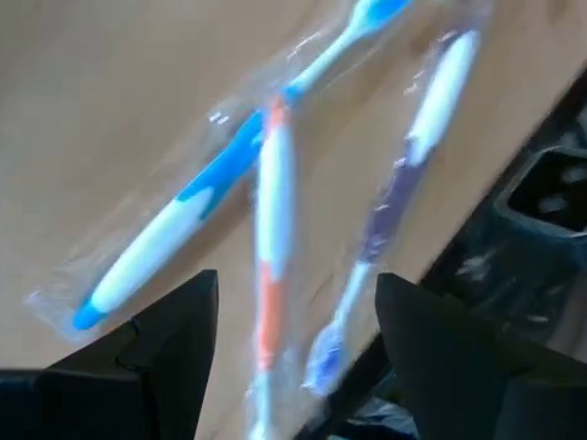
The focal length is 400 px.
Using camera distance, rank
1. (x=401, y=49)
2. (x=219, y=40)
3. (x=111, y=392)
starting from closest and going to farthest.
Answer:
(x=111, y=392), (x=219, y=40), (x=401, y=49)

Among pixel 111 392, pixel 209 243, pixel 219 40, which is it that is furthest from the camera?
pixel 209 243

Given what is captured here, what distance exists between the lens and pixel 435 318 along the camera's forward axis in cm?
7.7

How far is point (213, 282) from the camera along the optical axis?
97 millimetres

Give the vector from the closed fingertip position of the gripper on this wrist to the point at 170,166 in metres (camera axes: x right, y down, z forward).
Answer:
(-0.052, -0.042, 0.051)

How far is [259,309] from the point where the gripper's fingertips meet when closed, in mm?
97

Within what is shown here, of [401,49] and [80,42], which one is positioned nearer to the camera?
[80,42]

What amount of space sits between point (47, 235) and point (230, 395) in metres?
0.125

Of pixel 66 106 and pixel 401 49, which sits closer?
pixel 66 106

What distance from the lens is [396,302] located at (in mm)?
91

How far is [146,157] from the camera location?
0.155 m

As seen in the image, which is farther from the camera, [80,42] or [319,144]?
[319,144]

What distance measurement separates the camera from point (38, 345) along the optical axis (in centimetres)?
15.4

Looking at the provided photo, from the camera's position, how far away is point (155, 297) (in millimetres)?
171

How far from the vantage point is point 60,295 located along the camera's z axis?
0.153 m

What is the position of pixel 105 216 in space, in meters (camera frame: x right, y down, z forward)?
(-0.076, -0.001, 0.153)

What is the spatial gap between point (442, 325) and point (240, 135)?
4.86 inches

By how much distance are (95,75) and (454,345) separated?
141 mm

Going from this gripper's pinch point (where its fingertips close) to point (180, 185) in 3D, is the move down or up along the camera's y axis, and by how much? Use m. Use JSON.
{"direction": "up", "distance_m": 0.035}

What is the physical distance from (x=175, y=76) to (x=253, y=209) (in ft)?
0.219

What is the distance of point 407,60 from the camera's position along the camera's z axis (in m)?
0.203

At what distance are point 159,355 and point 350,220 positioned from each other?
6.38 inches

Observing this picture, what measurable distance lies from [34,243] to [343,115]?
14.5cm

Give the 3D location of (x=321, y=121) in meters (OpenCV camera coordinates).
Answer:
(0.012, -0.046, 0.189)

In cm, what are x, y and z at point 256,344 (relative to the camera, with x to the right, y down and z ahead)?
(-2.0, 6.5, 20.7)

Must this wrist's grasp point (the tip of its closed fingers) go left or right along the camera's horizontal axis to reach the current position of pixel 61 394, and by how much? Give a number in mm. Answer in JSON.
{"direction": "left", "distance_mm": 22}

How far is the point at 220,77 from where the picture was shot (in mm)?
161
